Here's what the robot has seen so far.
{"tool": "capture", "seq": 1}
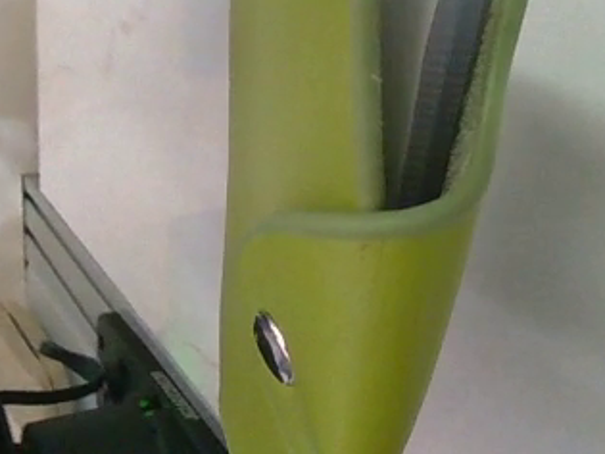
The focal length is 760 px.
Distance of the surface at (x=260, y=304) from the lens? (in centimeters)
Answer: 9.9 cm
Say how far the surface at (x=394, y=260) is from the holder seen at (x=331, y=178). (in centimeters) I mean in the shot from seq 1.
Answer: 1.5 cm
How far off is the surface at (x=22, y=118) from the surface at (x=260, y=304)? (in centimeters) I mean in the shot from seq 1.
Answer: 53.1 cm
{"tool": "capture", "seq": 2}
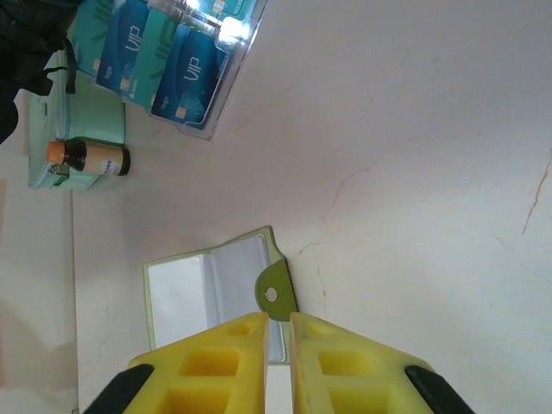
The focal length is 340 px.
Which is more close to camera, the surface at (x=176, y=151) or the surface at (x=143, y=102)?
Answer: the surface at (x=143, y=102)
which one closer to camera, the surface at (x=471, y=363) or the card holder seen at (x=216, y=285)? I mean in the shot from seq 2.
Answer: the surface at (x=471, y=363)
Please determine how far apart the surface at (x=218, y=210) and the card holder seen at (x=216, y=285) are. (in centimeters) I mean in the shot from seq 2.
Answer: 7.1 cm
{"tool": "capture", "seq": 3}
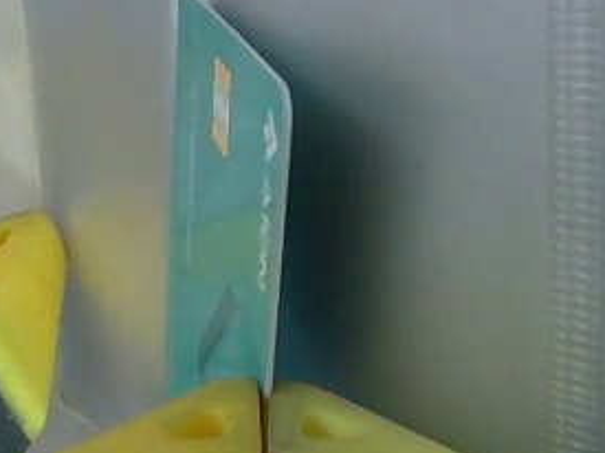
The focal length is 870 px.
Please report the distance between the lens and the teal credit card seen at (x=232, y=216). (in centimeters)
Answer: 10.6 cm
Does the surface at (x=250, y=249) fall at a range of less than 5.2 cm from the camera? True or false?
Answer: false
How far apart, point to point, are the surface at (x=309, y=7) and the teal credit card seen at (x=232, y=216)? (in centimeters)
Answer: 2.7 cm
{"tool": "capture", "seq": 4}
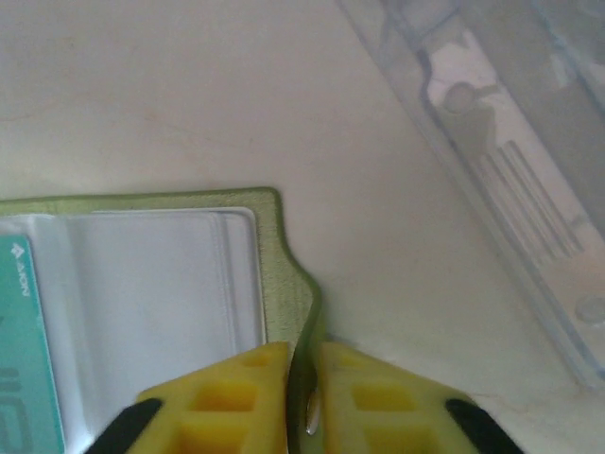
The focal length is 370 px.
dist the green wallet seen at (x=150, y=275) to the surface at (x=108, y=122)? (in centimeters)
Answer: 5.4 cm
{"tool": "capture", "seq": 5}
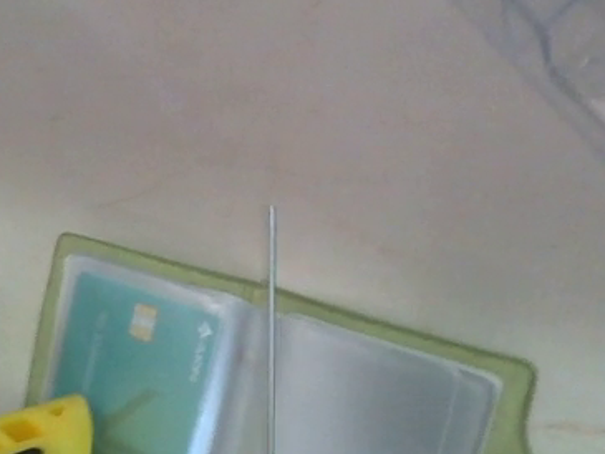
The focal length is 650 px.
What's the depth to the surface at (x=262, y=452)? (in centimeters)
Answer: 19.1 cm
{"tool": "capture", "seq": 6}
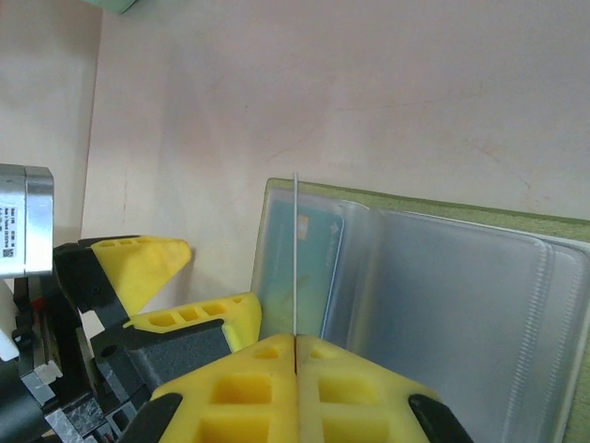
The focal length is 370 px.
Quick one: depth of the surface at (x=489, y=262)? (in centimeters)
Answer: 11.2 cm
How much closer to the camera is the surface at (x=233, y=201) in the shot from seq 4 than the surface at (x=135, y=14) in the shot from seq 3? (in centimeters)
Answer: 2.5 cm
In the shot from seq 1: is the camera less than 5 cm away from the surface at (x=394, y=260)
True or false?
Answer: false
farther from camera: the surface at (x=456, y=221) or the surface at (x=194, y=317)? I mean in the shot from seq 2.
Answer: the surface at (x=194, y=317)
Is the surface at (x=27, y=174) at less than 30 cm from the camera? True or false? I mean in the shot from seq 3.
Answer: true
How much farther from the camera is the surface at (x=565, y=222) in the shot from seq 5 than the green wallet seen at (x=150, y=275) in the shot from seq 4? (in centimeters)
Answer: 3.7 cm
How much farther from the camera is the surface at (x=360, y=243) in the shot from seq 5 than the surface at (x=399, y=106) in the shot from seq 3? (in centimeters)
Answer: 9.5 cm
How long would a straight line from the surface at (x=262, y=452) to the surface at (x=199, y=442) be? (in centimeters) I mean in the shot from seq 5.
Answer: 1.9 cm
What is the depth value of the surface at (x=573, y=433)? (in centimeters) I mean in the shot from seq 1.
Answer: 16.0 cm
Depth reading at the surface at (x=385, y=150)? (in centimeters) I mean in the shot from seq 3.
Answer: 9.9 cm
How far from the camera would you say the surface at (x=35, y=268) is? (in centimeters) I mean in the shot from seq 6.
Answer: 15.2 cm
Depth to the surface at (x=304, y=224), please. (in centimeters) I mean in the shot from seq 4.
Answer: 11.0 cm
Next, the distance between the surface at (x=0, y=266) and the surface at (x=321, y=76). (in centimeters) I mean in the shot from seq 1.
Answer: 58.5 cm
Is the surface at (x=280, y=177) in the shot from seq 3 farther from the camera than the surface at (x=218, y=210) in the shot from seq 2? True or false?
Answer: false
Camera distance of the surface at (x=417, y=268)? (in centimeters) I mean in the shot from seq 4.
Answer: 10.2 cm
